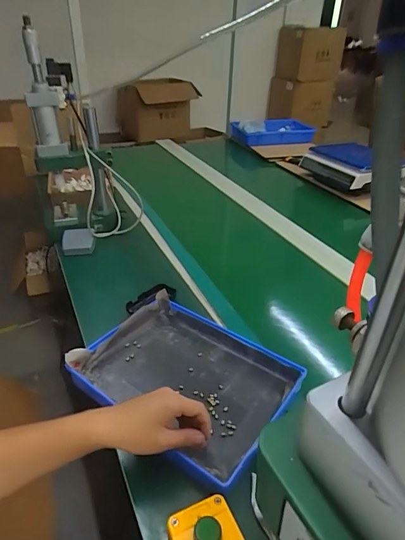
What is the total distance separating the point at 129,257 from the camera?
3.295 feet

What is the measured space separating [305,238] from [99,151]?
0.626 meters

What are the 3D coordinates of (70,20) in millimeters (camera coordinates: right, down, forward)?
(-603, -1141, 1743)

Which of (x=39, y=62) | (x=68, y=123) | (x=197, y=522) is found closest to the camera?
(x=197, y=522)

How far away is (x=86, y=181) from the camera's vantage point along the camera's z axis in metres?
1.290

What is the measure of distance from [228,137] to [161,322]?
160.2cm

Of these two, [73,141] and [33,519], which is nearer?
[73,141]

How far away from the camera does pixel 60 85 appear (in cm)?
96.1

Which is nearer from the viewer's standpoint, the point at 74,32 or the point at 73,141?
the point at 73,141

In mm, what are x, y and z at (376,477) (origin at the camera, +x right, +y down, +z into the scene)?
(56, 67, 123)

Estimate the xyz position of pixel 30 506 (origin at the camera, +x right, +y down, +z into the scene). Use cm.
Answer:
(-51.5, 70.8, 114.3)

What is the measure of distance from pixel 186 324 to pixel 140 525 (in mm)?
350

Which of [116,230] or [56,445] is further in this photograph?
[116,230]

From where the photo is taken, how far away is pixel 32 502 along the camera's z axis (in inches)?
45.22

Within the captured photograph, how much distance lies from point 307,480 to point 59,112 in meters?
1.026

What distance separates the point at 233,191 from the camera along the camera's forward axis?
1424mm

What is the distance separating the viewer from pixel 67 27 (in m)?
1.819

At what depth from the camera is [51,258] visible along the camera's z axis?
1.905 meters

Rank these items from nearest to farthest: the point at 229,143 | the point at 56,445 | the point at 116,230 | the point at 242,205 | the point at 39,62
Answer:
the point at 56,445 → the point at 39,62 → the point at 116,230 → the point at 242,205 → the point at 229,143

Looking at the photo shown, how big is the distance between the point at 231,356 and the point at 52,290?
1.553 m

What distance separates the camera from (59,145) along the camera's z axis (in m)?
0.982

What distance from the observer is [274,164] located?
1750 millimetres

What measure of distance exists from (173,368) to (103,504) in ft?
2.551
